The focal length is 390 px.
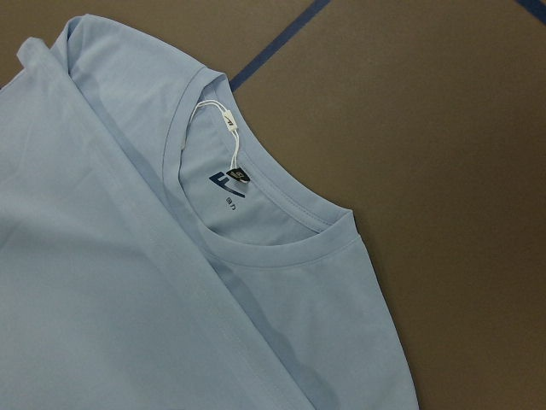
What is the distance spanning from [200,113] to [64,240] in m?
0.175

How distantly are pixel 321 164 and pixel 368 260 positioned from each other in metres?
0.080

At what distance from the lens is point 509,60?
0.272m

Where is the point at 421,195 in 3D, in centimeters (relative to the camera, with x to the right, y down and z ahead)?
(10.4, -0.6, 27.8)

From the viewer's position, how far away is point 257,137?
325 millimetres

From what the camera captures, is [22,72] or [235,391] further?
[22,72]

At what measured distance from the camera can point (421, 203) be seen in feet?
0.909

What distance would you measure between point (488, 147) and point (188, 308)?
0.829ft

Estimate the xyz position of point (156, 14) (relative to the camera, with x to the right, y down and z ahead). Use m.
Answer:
(-0.111, -0.178, 0.372)

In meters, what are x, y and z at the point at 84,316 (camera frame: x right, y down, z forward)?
(-0.168, 0.100, 0.349)

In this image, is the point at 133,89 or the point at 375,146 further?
the point at 133,89

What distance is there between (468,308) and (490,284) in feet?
0.070

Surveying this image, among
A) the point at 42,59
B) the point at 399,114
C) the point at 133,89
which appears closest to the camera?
the point at 399,114

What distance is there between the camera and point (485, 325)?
25.5 cm

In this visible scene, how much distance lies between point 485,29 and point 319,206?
0.172m

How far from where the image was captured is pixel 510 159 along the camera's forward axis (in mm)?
264

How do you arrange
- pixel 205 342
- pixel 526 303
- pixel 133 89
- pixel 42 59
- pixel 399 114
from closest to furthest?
1. pixel 526 303
2. pixel 399 114
3. pixel 205 342
4. pixel 133 89
5. pixel 42 59

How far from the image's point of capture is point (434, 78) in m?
0.286

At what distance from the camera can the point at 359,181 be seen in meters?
0.293

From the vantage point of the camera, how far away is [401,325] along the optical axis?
0.271 metres

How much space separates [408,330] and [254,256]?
0.401 ft

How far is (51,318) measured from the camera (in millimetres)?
360

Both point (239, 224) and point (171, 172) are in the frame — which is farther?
point (171, 172)
